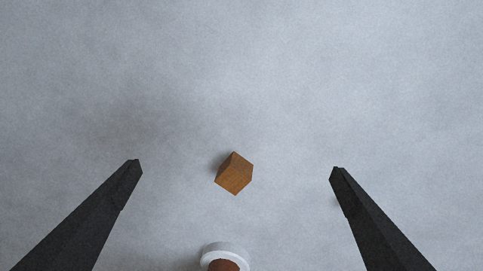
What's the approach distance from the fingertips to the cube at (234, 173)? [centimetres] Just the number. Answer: 9.5
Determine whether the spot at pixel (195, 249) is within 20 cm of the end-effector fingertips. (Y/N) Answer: N.
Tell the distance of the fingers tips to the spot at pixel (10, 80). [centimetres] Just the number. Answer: 34.7
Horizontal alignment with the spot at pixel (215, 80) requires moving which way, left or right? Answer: left
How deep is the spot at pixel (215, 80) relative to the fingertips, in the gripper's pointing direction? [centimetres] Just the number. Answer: 14.5
